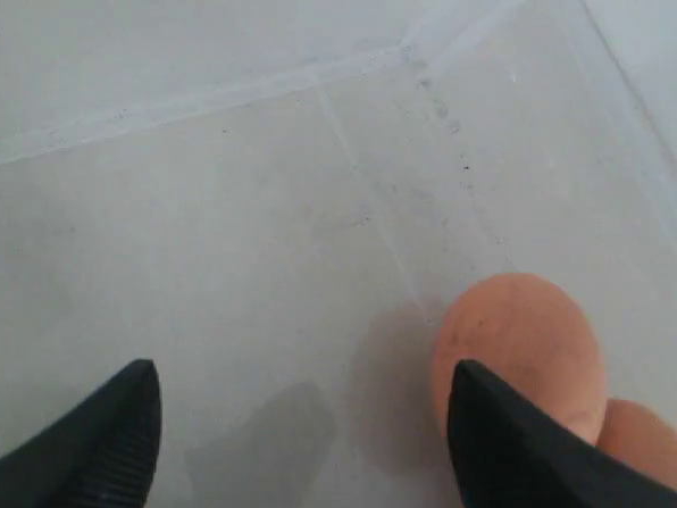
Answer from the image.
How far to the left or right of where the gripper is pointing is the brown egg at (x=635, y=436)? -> 83 millimeters right
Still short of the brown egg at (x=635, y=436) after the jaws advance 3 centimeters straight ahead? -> no
